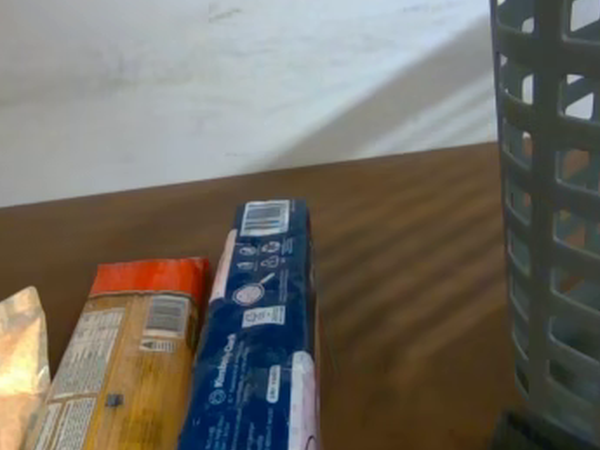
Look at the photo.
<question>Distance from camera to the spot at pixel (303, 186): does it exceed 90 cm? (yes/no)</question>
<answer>no</answer>
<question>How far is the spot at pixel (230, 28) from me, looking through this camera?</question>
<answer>56.1 cm</answer>
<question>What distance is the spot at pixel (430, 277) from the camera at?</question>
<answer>43.1 cm</answer>
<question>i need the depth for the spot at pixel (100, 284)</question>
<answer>40.6 cm</answer>
